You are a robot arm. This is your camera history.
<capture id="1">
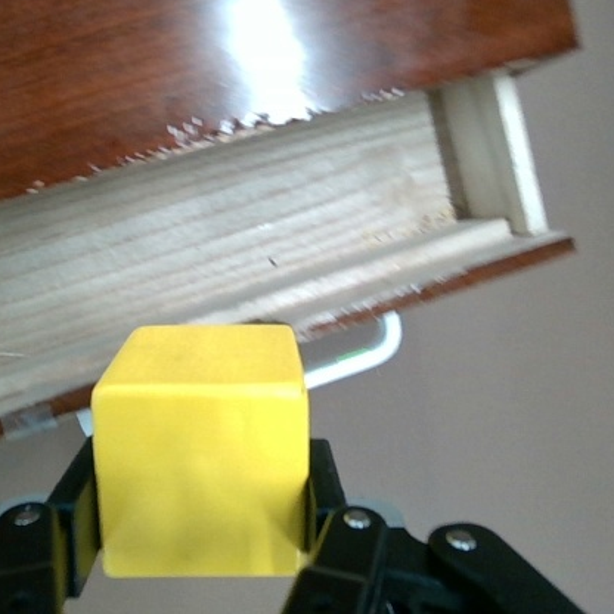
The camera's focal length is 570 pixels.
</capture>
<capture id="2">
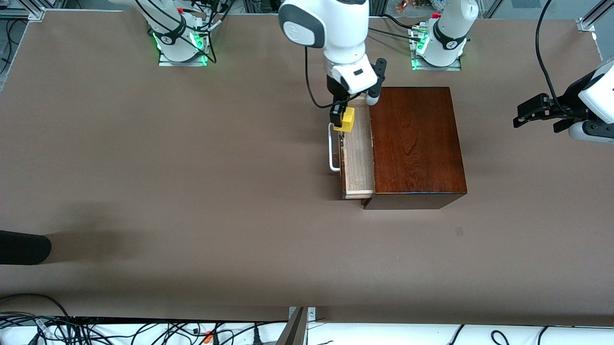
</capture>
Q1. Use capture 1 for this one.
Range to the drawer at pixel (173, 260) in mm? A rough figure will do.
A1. 307 millimetres

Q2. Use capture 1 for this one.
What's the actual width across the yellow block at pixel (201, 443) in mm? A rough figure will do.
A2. 50 millimetres

